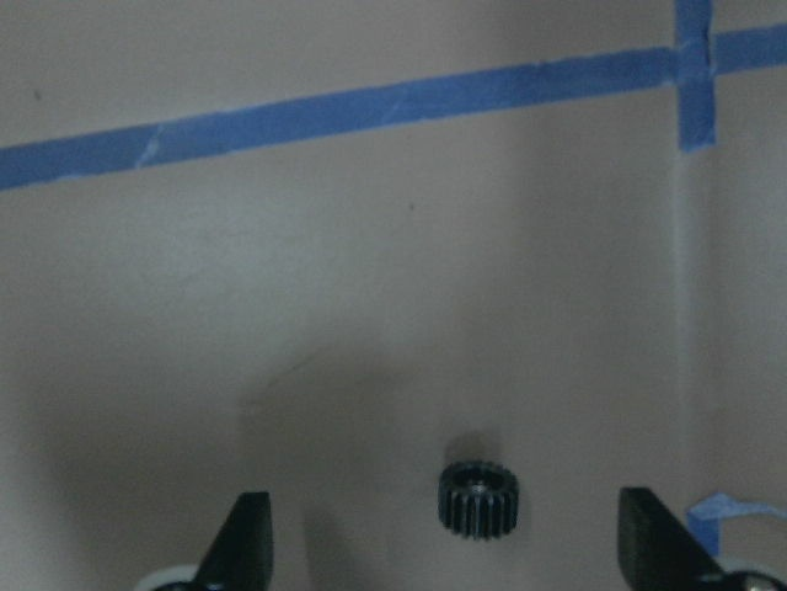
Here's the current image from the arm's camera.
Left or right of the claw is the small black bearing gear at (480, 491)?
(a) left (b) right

b

